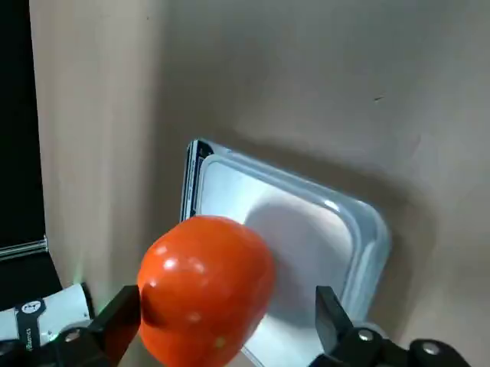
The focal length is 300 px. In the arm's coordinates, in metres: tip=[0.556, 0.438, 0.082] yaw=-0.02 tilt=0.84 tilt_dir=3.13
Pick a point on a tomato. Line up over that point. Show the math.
Tomato: pixel (207, 290)
Spot straight below the gripper: (229, 288)
Offset right in the picture ≈ 0.005 m (measured in the arm's xy plane; from this camera angle, the point appears left of the landing spot)
Offset up in the picture ≈ 0.008 m
Picture right, in the arm's axes = (cos(yaw), sin(yaw)) = (cos(-0.02), sin(-0.02)) = (1.000, -0.020)
Picture up, in the arm's axes = (-sin(yaw), cos(yaw)) = (0.020, 1.000)
Move = offset right * picture right + offset up * picture up = 0.005 * (1.000, -0.020) + 0.008 * (0.020, 1.000) = (0.005, 0.008) m
Goal = tip + move = (0.556, 0.438) + (0.005, 0.008) = (0.561, 0.446) m
Length of the move = sqrt(0.005^2 + 0.008^2) = 0.009 m
Lined up before the move (within 0.02 m)? 0.009 < 0.02, so yes
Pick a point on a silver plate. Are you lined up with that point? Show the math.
Silver plate: pixel (295, 245)
Spot straight below the gripper: (229, 288)
Offset right in the picture ≈ 0.006 m
Offset up in the picture ≈ 0.015 m
Picture right, in the arm's axes = (cos(yaw), sin(yaw)) = (cos(-0.02), sin(-0.02)) = (1.000, -0.020)
Picture up, in the arm's axes = (-sin(yaw), cos(yaw)) = (0.020, 1.000)
Move = offset right * picture right + offset up * picture up = 0.006 * (1.000, -0.020) + 0.015 * (0.020, 1.000) = (0.006, 0.015) m
Goal = tip + move = (0.556, 0.438) + (0.006, 0.015) = (0.562, 0.453) m
Length of the move = sqrt(0.006^2 + 0.015^2) = 0.016 m
Lined up (within 0.02 m)? 0.016 < 0.02, so yes
